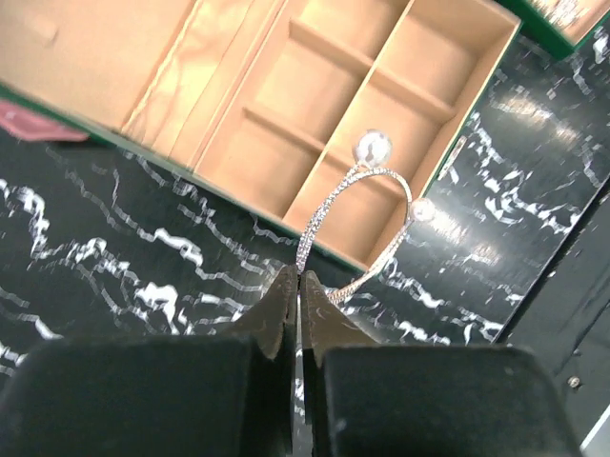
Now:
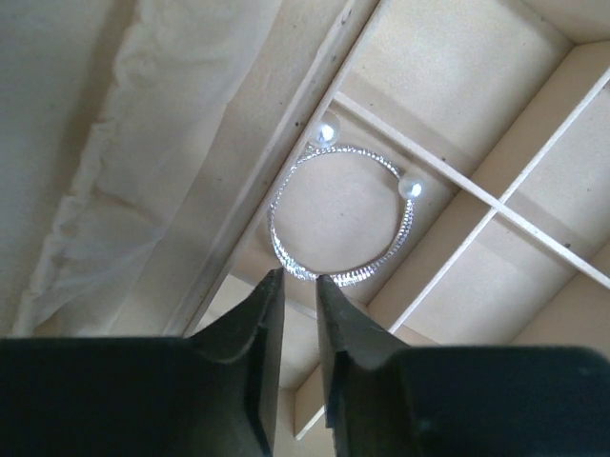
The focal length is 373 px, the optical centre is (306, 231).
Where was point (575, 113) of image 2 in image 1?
[399, 21]
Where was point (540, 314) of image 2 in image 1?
[426, 153]
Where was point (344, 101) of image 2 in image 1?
[297, 19]
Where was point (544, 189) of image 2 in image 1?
[409, 78]
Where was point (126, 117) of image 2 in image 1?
out of view
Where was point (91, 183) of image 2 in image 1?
out of view
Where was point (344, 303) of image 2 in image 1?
on the gripper
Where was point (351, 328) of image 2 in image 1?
on the gripper
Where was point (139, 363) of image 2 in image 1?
on the gripper
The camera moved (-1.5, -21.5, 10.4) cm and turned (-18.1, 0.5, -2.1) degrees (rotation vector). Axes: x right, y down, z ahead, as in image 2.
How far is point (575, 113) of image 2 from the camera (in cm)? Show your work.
Match in image 1: (399, 21)
Lens distortion: small
Without the rotation = (399, 21) rotated by (18.1, -0.5, 2.1) degrees = (434, -170)
Disparity in y = -170 - 113 = -283 px
Pixels from centre = -170 - 231 = -401 px
Depth = (focal length * move down - pixels from centre * move ahead) / disparity = (373 * (-21.5) - (-401) * 10.4) / (-283) = (-8019.5 - (-4170.4)) / (-283) = -3849.1 / (-283) = 13.6 cm
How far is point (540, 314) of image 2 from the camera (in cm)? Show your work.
Match in image 1: (426, 153)
Lens distortion: small
Without the rotation = (426, 153) rotated by (18.1, -0.5, 2.1) degrees = (443, 22)
Disparity in y = 22 - 314 = -292 px
Pixels from centre = 22 - 231 = -209 px
Depth = (focal length * move down - pixels from centre * move ahead) / disparity = (373 * (-21.5) - (-209) * 10.4) / (-292) = (-8019.5 - (-2173.6)) / (-292) = -5845.9 / (-292) = 20.0 cm
